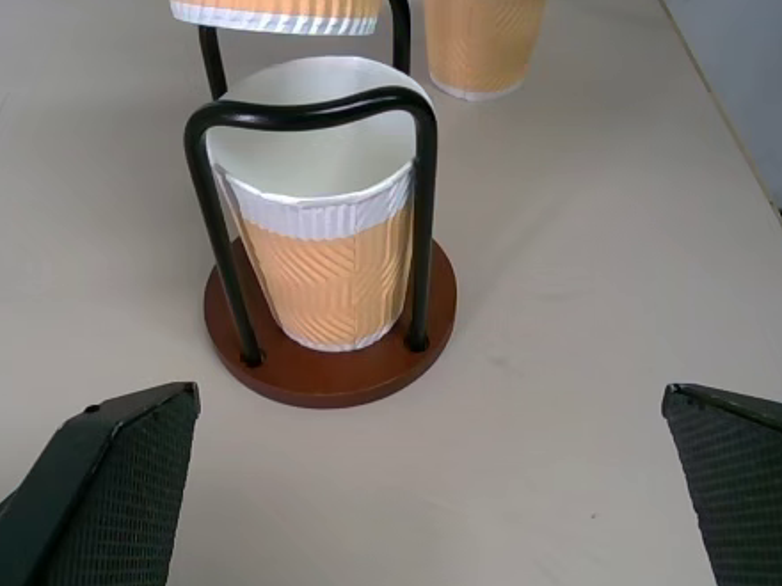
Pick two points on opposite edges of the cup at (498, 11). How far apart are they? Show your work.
Actual span ≈ 5.7 cm
Edges: (425, 11), (542, 11)
Span in the image = 542 − 425 = 117 px
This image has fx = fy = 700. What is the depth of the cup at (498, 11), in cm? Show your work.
Distance = focal length × actual span ÷ span in the image = 700 × 5.7 ÷ 117 = 34.1 cm
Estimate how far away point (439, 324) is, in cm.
27.4
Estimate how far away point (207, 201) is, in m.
0.202
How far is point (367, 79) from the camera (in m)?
0.220
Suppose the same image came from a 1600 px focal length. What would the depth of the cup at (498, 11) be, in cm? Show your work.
Distance = focal length × actual span ÷ span in the image = 1600 × 5.7 ÷ 117 = 77.9 cm
